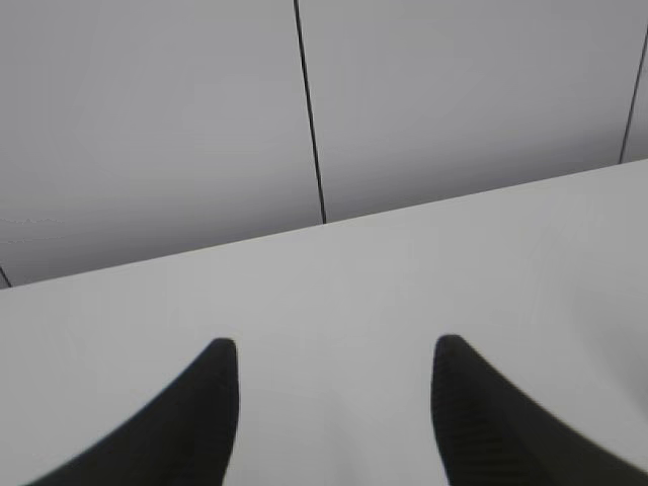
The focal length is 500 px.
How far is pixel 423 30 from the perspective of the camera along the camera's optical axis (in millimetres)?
523

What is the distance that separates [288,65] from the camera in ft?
1.70

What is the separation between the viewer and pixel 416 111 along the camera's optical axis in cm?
56.7

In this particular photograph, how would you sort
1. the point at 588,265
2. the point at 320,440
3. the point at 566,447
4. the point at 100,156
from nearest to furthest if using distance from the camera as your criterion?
the point at 566,447
the point at 320,440
the point at 588,265
the point at 100,156

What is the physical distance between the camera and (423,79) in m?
0.55

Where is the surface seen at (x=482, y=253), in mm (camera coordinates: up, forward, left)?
(-24, 444, -141)

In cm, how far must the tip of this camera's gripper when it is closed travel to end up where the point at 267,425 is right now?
22.7

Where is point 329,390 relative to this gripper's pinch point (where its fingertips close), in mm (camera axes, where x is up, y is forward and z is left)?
(-76, 221, -1)

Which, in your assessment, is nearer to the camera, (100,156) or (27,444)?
(27,444)

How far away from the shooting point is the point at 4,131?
1.691 feet

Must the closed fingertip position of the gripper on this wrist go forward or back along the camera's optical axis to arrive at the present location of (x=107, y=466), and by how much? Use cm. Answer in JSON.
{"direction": "back", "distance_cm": 4.9}

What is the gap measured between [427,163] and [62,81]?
0.40m

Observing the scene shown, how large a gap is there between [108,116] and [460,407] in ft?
1.69

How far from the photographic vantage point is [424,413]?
1.038 ft

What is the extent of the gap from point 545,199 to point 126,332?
1.351 ft

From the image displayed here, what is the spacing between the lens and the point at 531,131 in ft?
1.96

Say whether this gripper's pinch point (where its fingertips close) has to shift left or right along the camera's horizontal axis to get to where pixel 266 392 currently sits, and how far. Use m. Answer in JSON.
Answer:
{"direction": "left", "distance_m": 0.042}

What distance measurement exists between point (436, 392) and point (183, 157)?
0.49 metres

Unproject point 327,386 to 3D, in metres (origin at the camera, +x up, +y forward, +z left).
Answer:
(-0.110, 0.343, -0.002)

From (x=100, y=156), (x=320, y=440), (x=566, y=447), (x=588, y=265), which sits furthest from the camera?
(x=100, y=156)

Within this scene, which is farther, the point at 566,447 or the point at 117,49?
the point at 117,49

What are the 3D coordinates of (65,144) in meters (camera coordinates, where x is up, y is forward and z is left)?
(0.087, 0.530, 0.273)

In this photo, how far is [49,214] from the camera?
56.6 centimetres

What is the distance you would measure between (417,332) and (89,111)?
0.40 m

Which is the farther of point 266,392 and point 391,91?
point 391,91

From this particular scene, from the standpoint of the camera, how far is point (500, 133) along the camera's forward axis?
23.39 inches

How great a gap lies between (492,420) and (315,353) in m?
0.30
